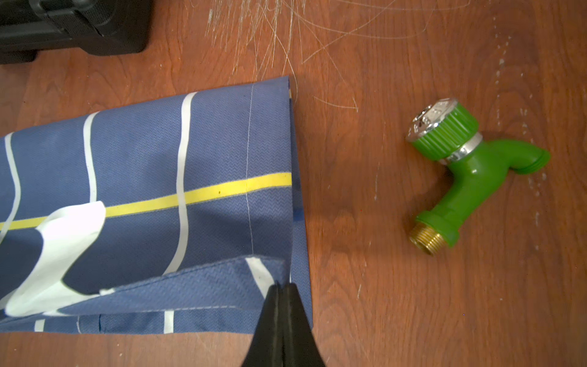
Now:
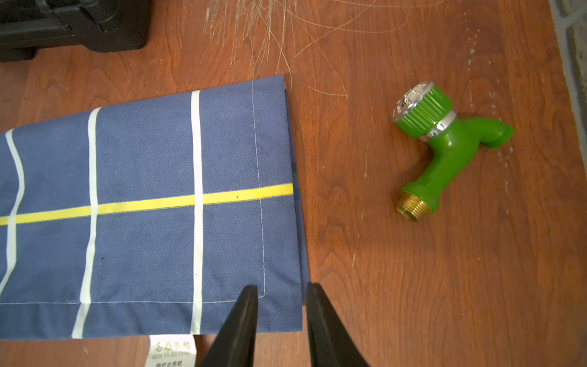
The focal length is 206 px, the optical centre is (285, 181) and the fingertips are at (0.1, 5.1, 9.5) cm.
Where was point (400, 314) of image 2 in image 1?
[408, 355]
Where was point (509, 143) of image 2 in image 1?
[542, 169]
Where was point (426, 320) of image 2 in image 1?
[438, 364]
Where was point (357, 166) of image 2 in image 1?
[366, 187]
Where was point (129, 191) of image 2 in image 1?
[121, 193]
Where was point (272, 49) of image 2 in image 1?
[278, 55]
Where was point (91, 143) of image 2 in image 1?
[87, 146]
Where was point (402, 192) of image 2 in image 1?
[416, 221]
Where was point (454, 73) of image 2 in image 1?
[480, 86]
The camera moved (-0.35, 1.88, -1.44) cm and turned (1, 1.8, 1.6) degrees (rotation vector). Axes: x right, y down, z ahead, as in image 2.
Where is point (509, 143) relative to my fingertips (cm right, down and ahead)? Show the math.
In image 1: (542, 169)
Lens distortion: small, but non-square pixels can throw off triangulation
Depth: about 17.6 cm
Right of the camera: about 19.2 cm
Down from the camera: about -3.0 cm
Offset = (right, down, depth) - fingertips = (19.2, -3.0, 17.6) - (0.1, 5.1, 9.5) = (19.1, -8.1, 8.1) cm
Is that point where the fingertips would close? no
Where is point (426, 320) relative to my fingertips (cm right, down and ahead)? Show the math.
In image 1: (438, 364)
Lens distortion: small
Corrected for the turn = (438, 364) rotated by (-1, -1.8, -1.6) degrees = (435, 362)
Parallax in y = 362 - 320 = 42 px
Pixels from centre = 362 - 181 = 181 px
Depth = (focal length * move down - pixels from centre * move ahead) / parallax = (206 * 1.88 - 181 * (-1.44)) / 42 = (387.28 - (-260.64)) / 42 = 647.92 / 42 = 15.4 cm
Right of the camera: about 10.6 cm
Down from the camera: about 9.8 cm
Offset = (right, down, depth) - fingertips = (10.6, 9.8, 15.4) - (0.1, 5.1, 9.5) = (10.5, 4.7, 5.9) cm
Is that point where the fingertips would close? no
